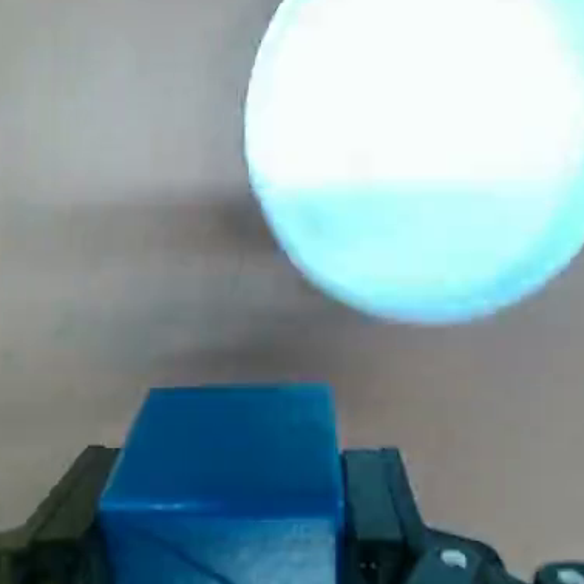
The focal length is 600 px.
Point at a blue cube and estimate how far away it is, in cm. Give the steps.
Pixel: (223, 499)
Edges: (101, 515), (342, 515)
Apparent size = 342 - 101 = 241 px
True size ≈ 4.5 cm
Depth = focal length × true size / apparent size = 600 × 4.5 / 241 = 11.2 cm
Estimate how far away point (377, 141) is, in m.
0.29
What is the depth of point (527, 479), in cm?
34.0
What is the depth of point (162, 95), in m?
0.28
